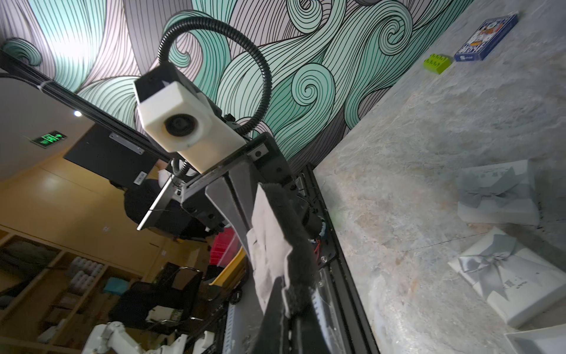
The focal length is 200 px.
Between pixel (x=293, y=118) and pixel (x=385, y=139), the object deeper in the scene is pixel (x=293, y=118).
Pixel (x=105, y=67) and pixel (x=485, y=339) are 96.4cm apart.
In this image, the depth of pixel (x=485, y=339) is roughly 23.9cm.
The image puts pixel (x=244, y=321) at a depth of 58.6cm.
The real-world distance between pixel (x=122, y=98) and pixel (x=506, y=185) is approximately 91.6cm.
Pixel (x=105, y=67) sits 57.3cm from the camera.
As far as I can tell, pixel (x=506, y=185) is 26.9cm from the camera.
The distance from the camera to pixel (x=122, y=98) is 61.8cm.
